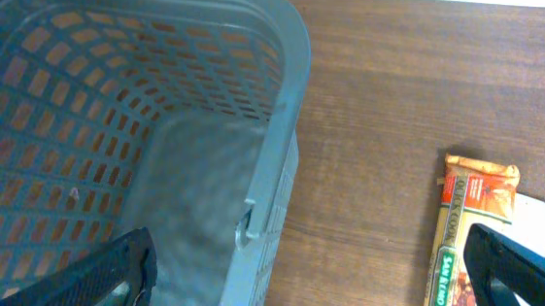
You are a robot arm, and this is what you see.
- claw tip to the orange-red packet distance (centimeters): 37.1
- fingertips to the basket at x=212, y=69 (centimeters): 29.2
